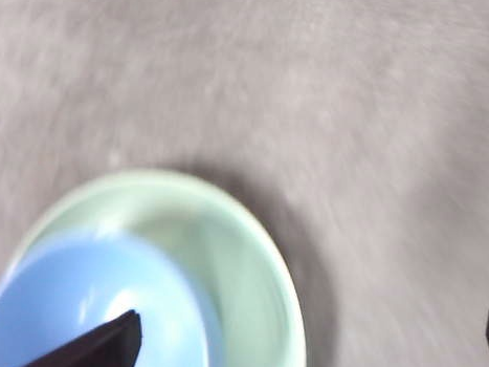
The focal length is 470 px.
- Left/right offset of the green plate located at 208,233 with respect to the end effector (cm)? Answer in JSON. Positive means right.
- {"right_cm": -6.2}
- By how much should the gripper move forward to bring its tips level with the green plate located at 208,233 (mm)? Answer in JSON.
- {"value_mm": 147}
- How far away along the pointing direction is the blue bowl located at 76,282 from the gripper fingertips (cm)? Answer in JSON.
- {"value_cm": 12.7}
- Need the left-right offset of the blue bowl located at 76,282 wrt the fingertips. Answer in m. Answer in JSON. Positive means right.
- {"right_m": -0.132}
